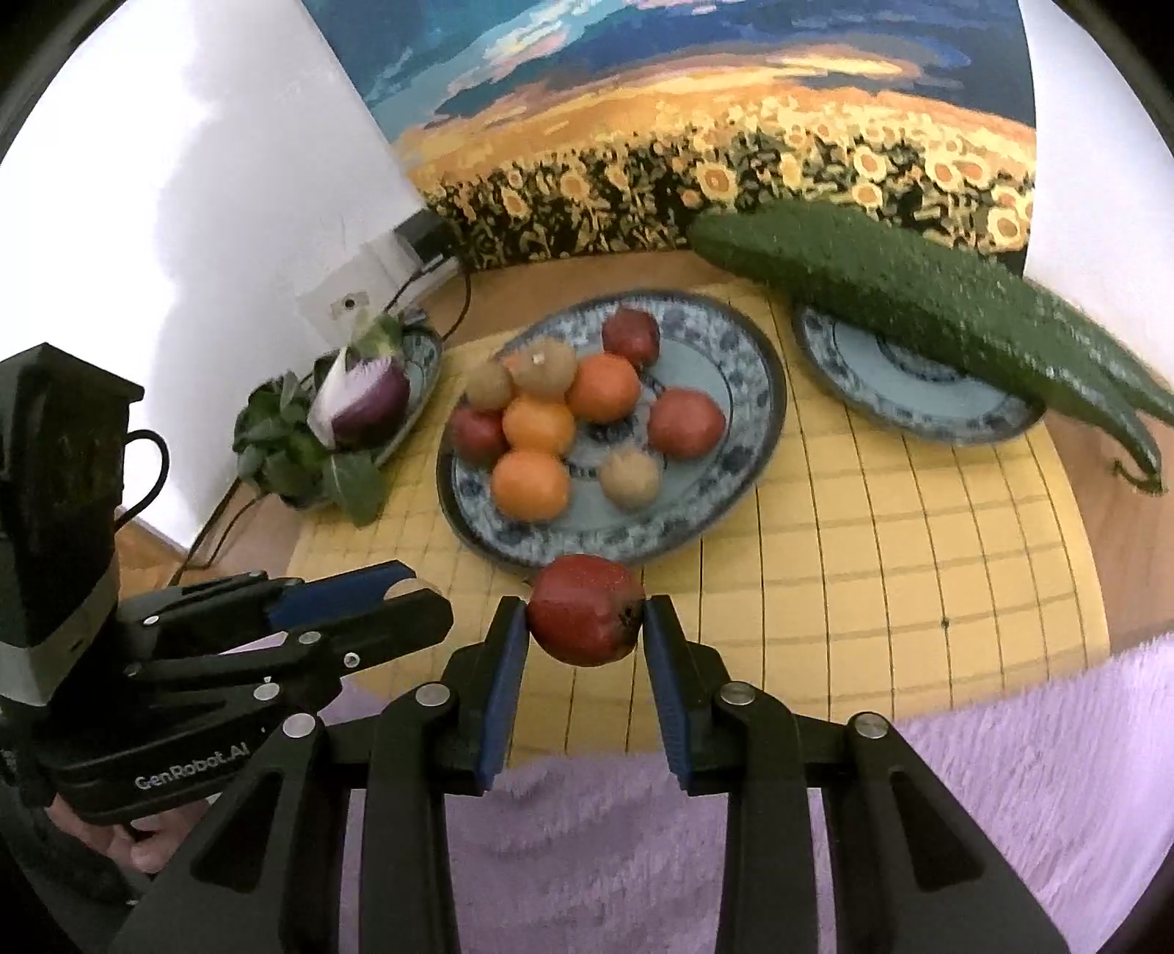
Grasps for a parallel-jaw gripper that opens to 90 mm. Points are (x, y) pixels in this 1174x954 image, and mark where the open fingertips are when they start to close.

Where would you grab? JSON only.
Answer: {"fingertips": [[638, 413], [748, 459]]}

